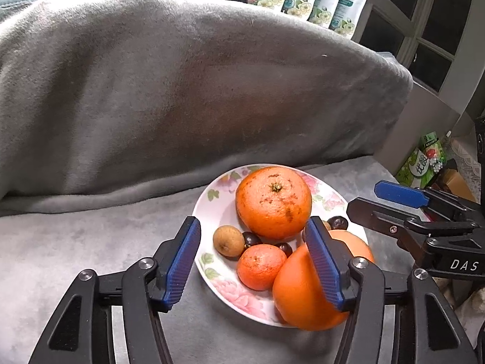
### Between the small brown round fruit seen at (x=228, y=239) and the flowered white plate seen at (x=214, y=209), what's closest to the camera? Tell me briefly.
That's the small brown round fruit.

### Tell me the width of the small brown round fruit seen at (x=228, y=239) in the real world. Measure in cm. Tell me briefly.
It measures about 2.5 cm.

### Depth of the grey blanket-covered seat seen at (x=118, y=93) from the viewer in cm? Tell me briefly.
It's roughly 13.9 cm from the lens.

